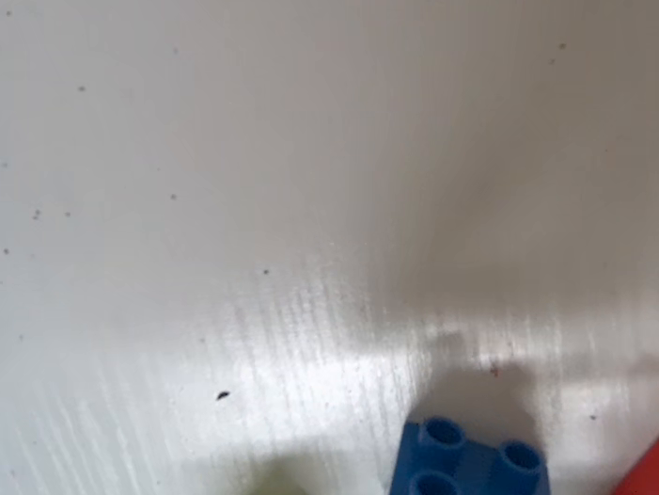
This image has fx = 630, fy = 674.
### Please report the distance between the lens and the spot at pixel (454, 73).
110 mm

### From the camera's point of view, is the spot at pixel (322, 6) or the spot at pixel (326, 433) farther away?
the spot at pixel (326, 433)

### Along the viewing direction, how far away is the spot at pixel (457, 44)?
109 mm

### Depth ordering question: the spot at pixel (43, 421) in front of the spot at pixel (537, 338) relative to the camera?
no

